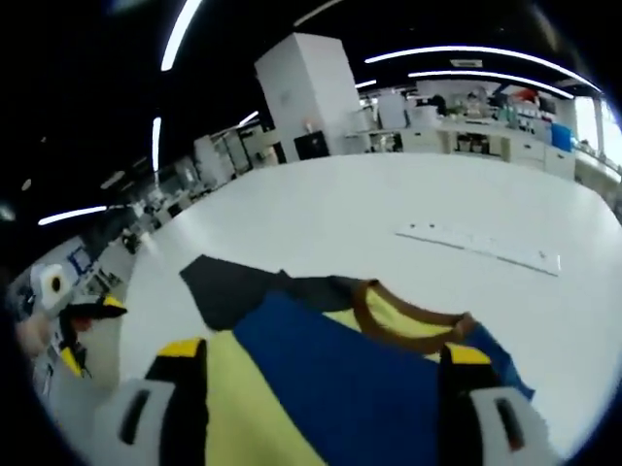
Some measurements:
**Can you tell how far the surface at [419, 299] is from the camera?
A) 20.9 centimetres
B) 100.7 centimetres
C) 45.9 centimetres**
A

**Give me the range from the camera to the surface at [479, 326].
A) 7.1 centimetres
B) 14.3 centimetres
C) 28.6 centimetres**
B

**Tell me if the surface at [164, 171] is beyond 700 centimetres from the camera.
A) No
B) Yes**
A

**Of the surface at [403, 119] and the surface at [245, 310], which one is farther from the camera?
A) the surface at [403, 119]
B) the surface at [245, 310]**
A

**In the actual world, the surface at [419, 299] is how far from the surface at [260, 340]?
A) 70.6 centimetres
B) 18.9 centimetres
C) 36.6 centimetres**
B

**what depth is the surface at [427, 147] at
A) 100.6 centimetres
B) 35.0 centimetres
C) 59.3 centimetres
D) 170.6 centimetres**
D

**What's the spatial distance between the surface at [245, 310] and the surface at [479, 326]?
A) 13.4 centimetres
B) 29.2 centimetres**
B

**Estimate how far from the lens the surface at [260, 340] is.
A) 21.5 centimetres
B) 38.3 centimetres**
A

